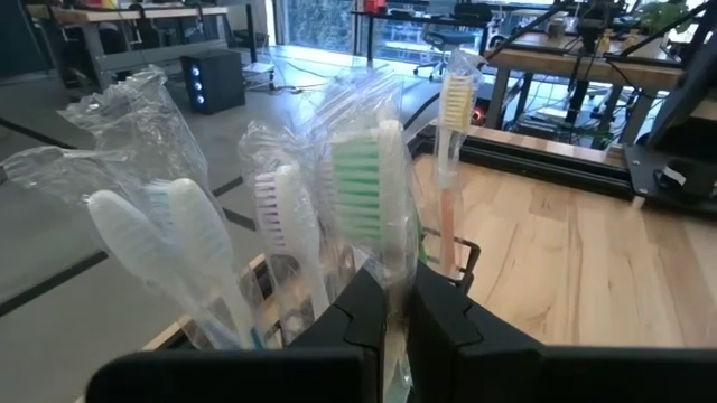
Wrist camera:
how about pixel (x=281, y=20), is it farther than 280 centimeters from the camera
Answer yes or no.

yes

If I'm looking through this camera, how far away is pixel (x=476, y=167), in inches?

The camera is 22.5 inches from pixel (x=476, y=167).

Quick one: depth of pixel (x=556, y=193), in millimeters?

510 millimeters.

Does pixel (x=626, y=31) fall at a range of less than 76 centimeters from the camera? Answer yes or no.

no

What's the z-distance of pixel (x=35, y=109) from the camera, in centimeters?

Roughly 331.2 centimeters.

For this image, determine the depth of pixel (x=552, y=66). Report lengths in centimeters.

Maybe 154.5 centimeters.

